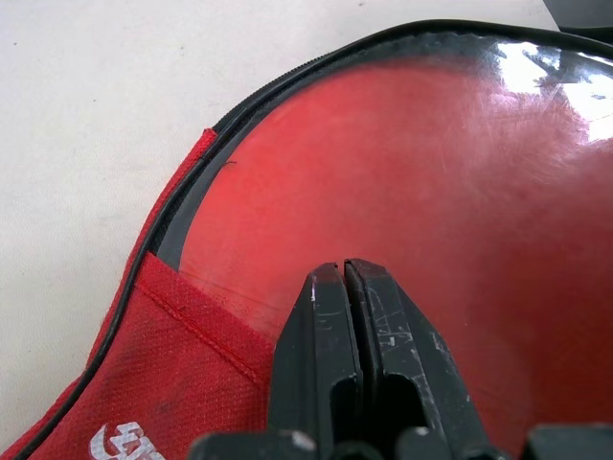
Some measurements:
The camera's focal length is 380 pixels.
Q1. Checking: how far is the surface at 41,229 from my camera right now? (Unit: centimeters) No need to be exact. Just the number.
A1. 14

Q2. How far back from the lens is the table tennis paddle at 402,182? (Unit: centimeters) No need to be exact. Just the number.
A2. 13

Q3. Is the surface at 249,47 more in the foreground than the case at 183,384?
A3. no

